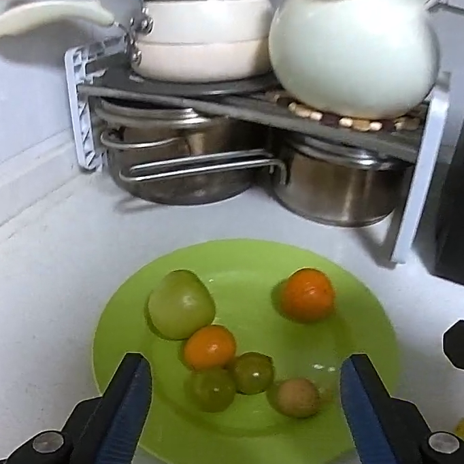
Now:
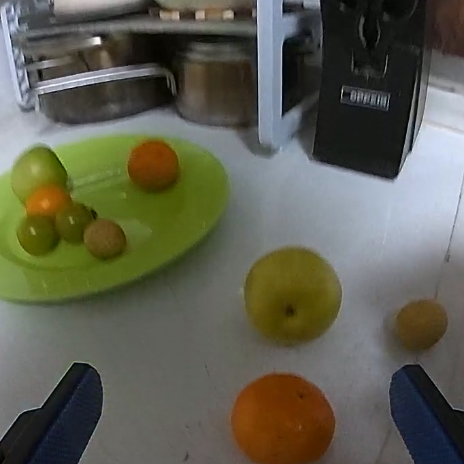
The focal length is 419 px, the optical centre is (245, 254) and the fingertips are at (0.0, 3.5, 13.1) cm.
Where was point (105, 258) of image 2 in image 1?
[299, 418]
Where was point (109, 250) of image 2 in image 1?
[307, 410]
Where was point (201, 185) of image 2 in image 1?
[360, 317]
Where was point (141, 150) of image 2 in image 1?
[297, 279]
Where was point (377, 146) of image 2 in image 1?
out of view
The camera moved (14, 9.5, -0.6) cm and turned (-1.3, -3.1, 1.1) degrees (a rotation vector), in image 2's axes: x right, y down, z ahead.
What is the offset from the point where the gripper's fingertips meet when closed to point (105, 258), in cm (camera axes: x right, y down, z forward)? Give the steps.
Match in image 1: (299, 418)
Lens distortion: significant, but it mostly cancels in the depth
Without the rotation = (299, 418) rotated by (1.3, 3.1, -1.1) degrees = (325, 407)
Parallax in x = 325 - 105 = 220 px
Pixels from centre = 325 - 245 = 80 px
Depth = (focal length * move right - pixels from centre * move ahead) / parallax = (419 * 14 - 80 * (-0.6)) / 220 = (5866 - (-48)) / 220 = 5914 / 220 = 26.9 cm
Right of the camera ~ -9.4 cm
Down from the camera ~ 0.3 cm
From the fingertips = (right, down, depth) - fingertips = (-9.4, 0.3, 26.9) - (0.0, 3.5, 13.1) = (-9.4, -3.2, 13.8) cm
Between the fingers? no
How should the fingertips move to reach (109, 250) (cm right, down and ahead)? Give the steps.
Match in image 1: (307, 410)
Lens distortion: significant, but it mostly cancels in the depth
Without the rotation = (307, 410) rotated by (1.3, 3.1, -1.1) degrees = (333, 399)
Parallax in x = 333 - 109 = 224 px
Pixels from centre = 333 - 245 = 88 px
Depth = (focal length * move right - pixels from centre * move ahead) / parallax = (419 * 14 - 88 * (-0.6)) / 224 = (5866 - (-52.8)) / 224 = 5918.8 / 224 = 26.4 cm
Right of the camera ~ -8.9 cm
Down from the camera ~ -0.3 cm
From the fingertips = (right, down, depth) - fingertips = (-8.9, -0.3, 26.4) - (0.0, 3.5, 13.1) = (-8.9, -3.8, 13.3) cm
Between the fingers? no
